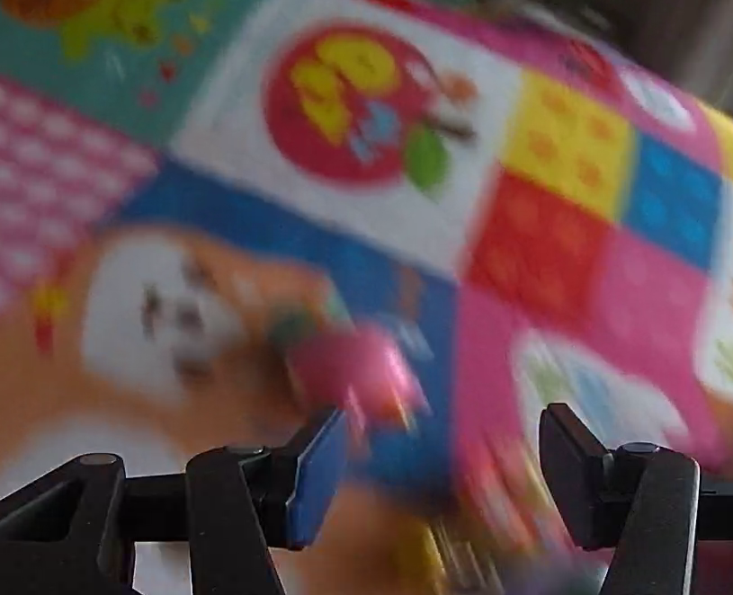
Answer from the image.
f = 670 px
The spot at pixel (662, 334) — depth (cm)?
About 45.1 cm
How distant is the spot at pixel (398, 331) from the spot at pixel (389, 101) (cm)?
About 17.6 cm
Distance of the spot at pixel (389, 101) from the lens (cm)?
About 43.9 cm
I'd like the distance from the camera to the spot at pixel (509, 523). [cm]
About 23.4 cm
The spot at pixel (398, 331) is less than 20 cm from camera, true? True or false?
False
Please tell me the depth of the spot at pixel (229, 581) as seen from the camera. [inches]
About 2.7 in
